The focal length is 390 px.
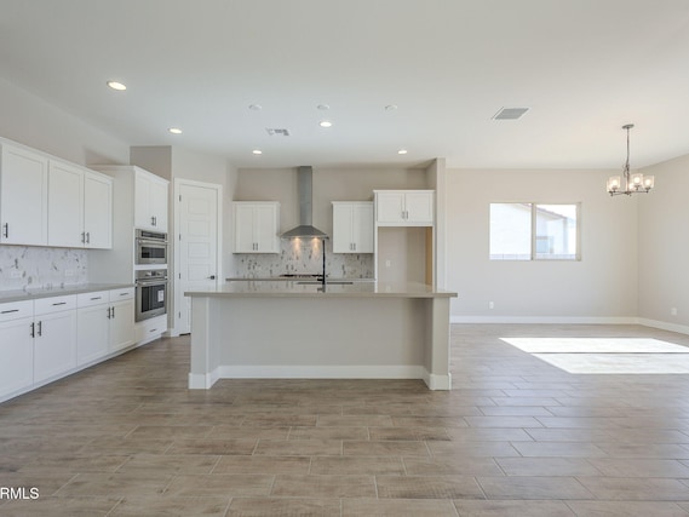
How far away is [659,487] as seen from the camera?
201cm

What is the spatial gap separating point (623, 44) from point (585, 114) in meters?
1.58

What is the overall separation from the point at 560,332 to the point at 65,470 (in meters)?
6.54

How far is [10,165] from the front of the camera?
3.31m

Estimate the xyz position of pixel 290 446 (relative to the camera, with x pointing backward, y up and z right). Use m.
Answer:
(-2.40, -1.16, -0.34)

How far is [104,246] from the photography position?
4712 mm

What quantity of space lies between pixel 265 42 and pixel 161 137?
3.02 meters

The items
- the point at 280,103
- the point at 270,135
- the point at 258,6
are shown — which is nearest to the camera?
the point at 258,6

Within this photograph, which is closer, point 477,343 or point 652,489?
point 652,489

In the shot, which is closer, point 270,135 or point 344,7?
point 344,7

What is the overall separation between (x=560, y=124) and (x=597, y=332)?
11.6ft

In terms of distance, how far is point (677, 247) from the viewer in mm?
6509

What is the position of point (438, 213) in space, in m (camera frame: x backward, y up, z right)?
(-6.49, 0.74, 1.56)

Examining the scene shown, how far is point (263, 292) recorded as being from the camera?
3332 millimetres

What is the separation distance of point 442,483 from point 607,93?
404 cm

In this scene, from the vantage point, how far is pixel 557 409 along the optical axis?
3.05m

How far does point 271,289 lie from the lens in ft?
11.6

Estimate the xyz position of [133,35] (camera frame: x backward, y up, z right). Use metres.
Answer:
(-2.92, 1.68, -1.59)

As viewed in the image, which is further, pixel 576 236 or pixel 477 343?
pixel 576 236

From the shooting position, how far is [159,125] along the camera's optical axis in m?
4.87

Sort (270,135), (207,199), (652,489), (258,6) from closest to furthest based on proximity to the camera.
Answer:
(652,489) → (258,6) → (270,135) → (207,199)

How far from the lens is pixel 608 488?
199 centimetres

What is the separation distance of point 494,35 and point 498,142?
2.87m
